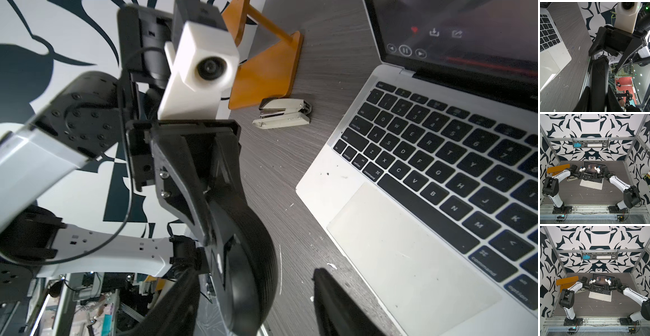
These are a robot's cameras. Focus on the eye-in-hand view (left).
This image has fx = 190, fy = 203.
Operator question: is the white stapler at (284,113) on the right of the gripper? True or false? true
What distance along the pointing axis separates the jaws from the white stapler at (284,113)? About 32.5 cm, forward only.
